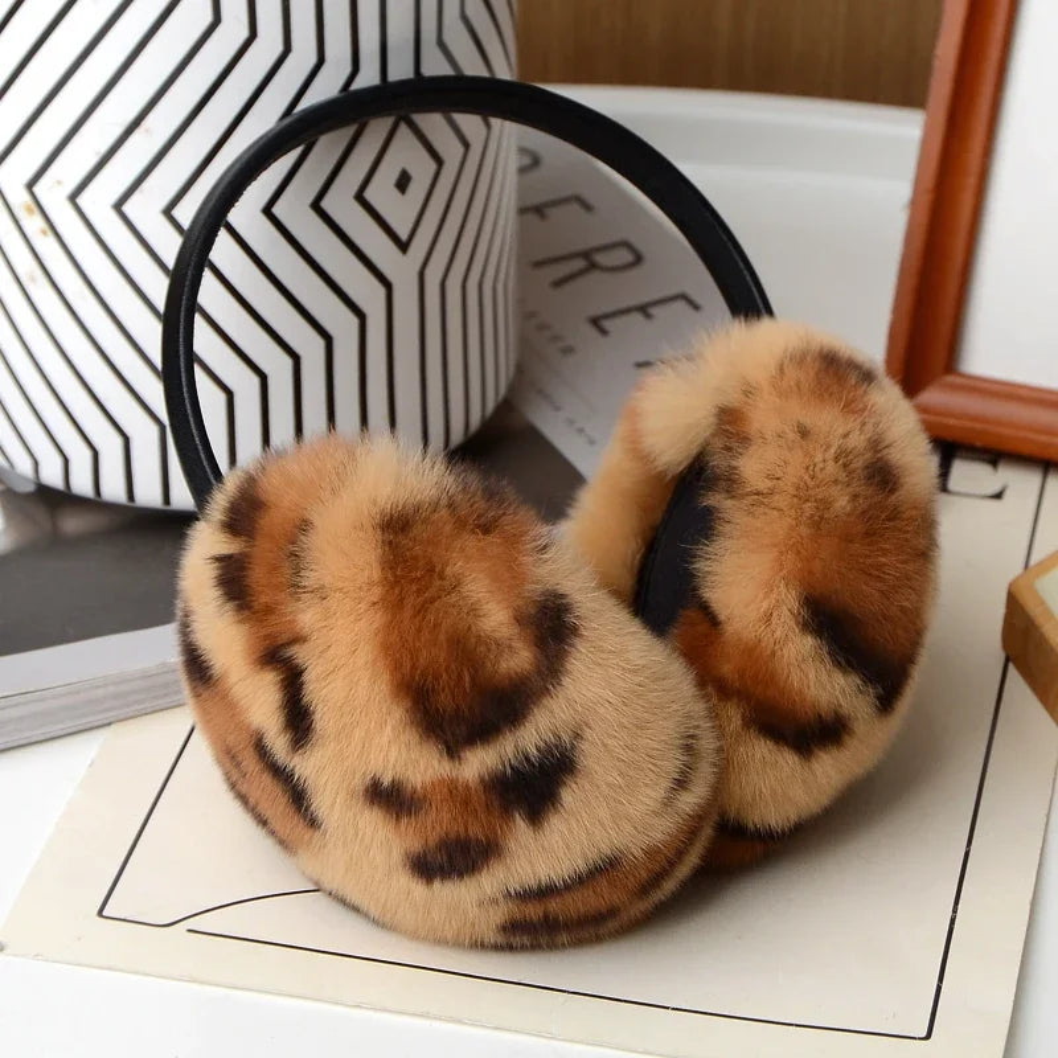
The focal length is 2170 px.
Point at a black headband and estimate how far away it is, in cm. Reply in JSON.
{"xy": [484, 103], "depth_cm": 46.8}
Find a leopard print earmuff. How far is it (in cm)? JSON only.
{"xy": [540, 639], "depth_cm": 37.1}
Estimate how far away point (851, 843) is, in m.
0.43
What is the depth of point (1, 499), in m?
0.53
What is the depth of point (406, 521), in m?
0.37
